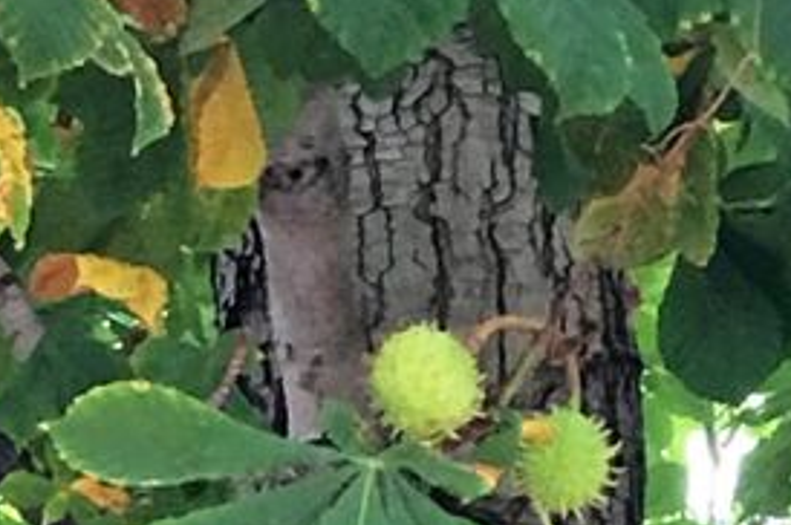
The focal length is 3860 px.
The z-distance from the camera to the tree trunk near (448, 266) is 244.7 centimetres.
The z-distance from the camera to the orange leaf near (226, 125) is 216.9 centimetres.
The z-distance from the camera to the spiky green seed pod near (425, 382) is 190.9 centimetres.
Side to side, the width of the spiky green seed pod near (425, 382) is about 5.3 centimetres.
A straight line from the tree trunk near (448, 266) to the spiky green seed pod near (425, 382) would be 54.6 centimetres long.
